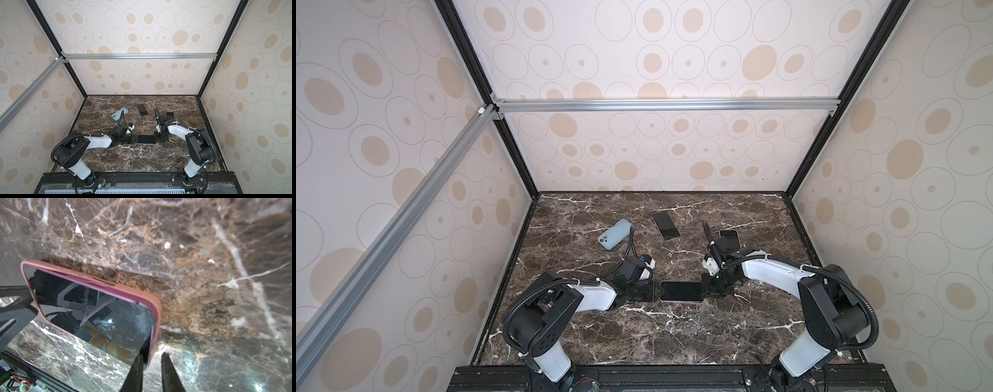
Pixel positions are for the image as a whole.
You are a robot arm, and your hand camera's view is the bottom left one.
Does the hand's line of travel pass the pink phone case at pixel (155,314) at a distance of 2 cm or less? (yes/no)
no

